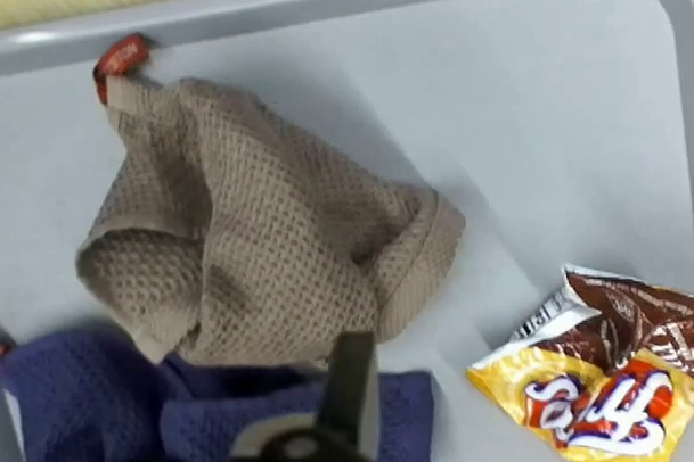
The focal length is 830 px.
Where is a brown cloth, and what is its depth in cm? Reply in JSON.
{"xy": [258, 249], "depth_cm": 34.7}
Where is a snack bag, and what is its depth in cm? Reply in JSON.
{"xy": [606, 369], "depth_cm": 38.9}
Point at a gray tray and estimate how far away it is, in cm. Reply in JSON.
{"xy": [500, 67], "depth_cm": 40.1}
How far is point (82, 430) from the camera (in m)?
0.41
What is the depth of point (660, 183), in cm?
40.6
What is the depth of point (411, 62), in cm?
40.3
